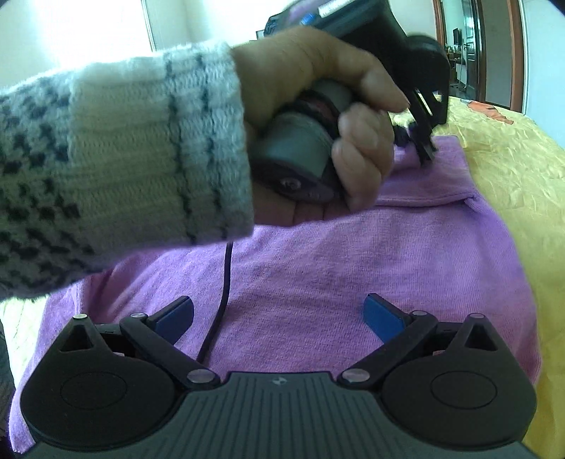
Operator: In three-dimensional space, how far apart are the surface at x=308, y=352 and the surface at x=397, y=95? Answer in metres. A rough figure will do.
Robot: 0.14
Operator: Distance from camera: which is greater, the surface at x=397, y=95 or the surface at x=311, y=267?
Robot: surface at x=311, y=267
Operator: How long would a straight line from the surface at x=467, y=331 to the surface at x=367, y=318 be? Answer in metres. A rough figure will do.
Robot: 0.07
Operator: I need to know: is the surface at x=308, y=352 nearer the camera than the surface at x=467, y=331 is?
Robot: No.
Operator: Going by depth from the camera, is the surface at x=367, y=318 the nearer one relative to the surface at x=245, y=198?
Robot: No.
Operator: is the camera less than 0.05 meters away from the surface at x=330, y=130
Robot: No.
